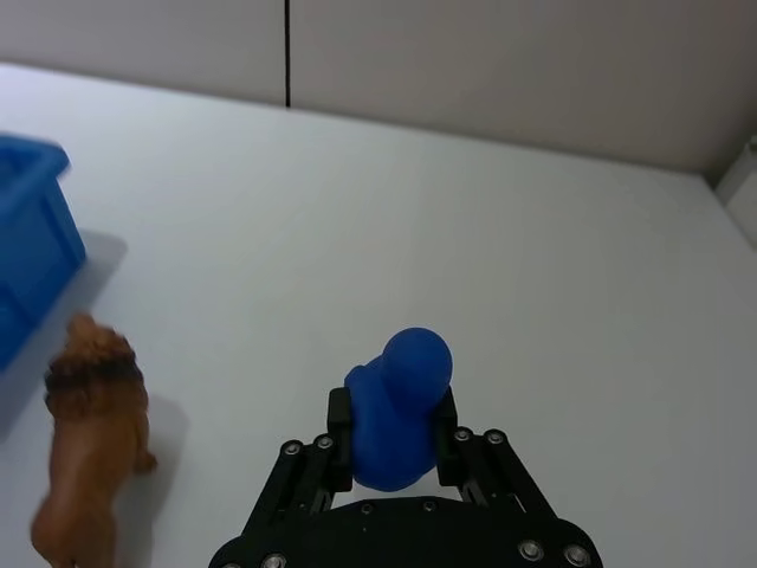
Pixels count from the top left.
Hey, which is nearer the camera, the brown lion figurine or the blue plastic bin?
brown lion figurine
